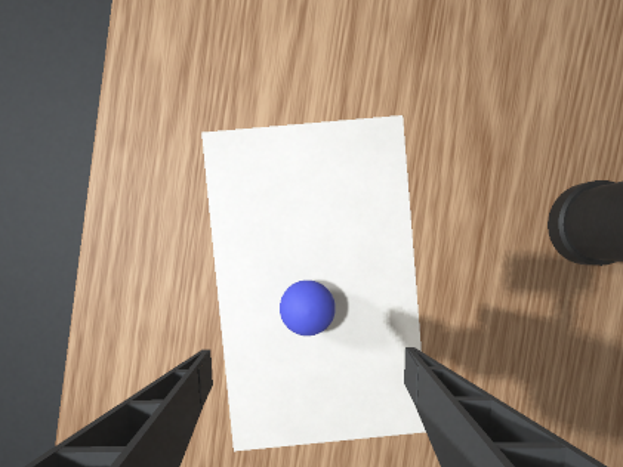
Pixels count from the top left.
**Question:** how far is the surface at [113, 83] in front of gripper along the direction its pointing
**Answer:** 11.4 inches

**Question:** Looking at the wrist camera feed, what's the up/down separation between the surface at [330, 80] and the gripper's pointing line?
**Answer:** 7.2 inches up

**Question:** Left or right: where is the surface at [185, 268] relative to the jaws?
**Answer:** left

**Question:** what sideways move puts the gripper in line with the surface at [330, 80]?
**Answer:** 1.0 inches to the right

